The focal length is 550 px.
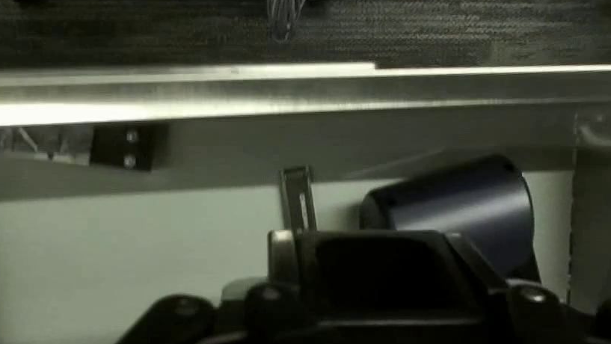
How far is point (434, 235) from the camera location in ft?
0.522

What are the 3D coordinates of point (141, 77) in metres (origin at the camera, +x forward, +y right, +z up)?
(0.210, -0.064, 0.037)

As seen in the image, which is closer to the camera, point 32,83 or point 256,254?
point 32,83

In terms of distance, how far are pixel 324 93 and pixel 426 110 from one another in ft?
0.348

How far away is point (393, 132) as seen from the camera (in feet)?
1.027

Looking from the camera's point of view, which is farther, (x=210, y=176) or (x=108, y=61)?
(x=108, y=61)

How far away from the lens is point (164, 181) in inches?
11.30

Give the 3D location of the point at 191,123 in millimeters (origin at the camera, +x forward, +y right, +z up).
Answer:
(286, -60, 26)

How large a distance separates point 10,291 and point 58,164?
0.072 meters

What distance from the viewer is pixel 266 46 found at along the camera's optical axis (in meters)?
1.095

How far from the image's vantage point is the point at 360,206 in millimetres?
313

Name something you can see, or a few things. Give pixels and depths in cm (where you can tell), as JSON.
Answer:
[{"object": "dark blue cylinder", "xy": [461, 206], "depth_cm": 26.9}, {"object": "hollow black block", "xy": [379, 315]}]

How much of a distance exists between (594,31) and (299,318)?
1312 millimetres

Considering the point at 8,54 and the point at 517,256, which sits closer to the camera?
the point at 517,256

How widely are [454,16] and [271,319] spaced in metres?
1.148

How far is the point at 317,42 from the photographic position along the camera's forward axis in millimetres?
1113

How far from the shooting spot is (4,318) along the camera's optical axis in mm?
277

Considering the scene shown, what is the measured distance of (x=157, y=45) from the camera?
1.054m
